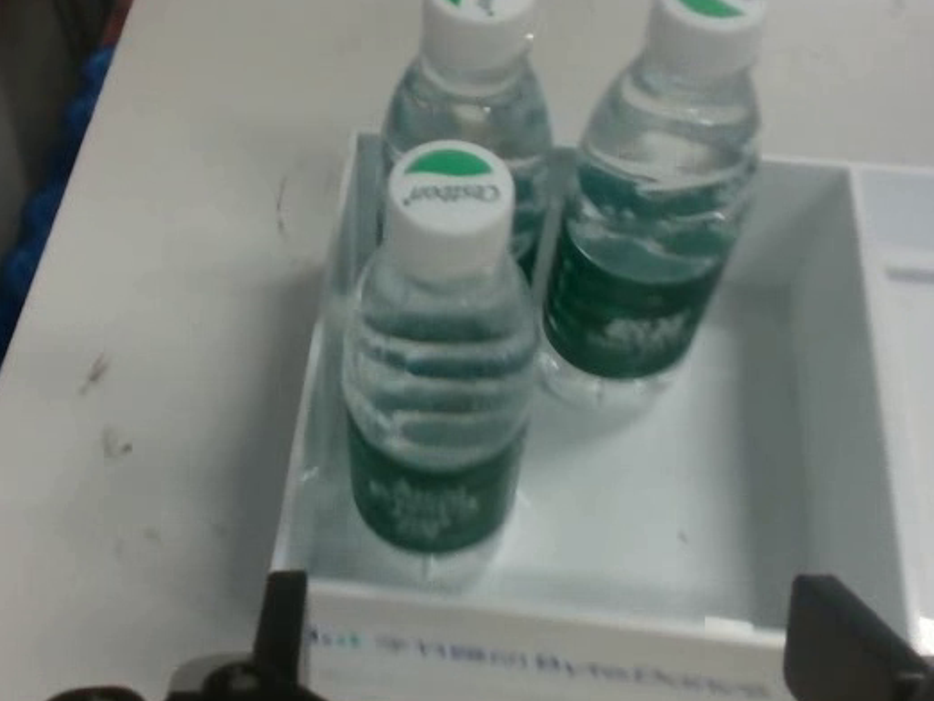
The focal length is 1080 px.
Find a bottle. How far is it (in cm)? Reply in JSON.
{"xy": [439, 363], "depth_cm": 29.9}
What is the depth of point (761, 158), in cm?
42.5
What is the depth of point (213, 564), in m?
0.421
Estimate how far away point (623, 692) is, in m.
0.371
